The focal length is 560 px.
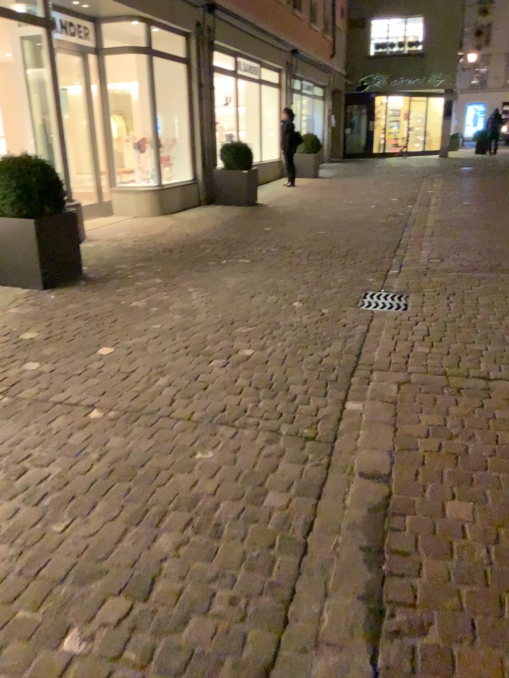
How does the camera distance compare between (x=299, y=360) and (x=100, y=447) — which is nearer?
(x=100, y=447)

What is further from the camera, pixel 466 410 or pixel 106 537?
pixel 466 410

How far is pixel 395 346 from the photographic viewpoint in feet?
11.6

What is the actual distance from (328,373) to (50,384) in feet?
4.99

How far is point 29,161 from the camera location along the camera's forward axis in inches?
184

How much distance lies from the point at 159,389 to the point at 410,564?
1615mm

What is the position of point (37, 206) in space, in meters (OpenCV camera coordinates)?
(-1.78, -1.03, 4.62)

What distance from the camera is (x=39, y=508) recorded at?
6.66 ft

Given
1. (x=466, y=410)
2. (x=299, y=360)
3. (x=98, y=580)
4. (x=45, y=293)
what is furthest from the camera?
(x=45, y=293)

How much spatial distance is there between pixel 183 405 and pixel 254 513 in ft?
2.98

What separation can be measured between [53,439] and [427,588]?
1.64 m

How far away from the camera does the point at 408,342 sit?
3.61 meters

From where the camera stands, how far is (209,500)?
6.81ft

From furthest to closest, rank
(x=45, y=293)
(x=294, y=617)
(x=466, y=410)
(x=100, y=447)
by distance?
(x=45, y=293), (x=466, y=410), (x=100, y=447), (x=294, y=617)

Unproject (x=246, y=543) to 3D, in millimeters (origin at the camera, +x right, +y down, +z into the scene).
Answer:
(-23, 703, 1870)

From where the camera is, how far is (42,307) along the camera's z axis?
14.0ft

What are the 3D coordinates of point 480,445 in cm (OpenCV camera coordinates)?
(97, 49, 241)

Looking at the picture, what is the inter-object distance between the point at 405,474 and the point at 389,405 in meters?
0.61

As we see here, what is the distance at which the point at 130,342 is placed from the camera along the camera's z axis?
3609mm

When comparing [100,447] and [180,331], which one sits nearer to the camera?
[100,447]

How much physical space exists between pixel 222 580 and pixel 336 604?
0.35m

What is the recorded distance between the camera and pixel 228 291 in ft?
15.3

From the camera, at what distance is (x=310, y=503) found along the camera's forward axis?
2.07 metres
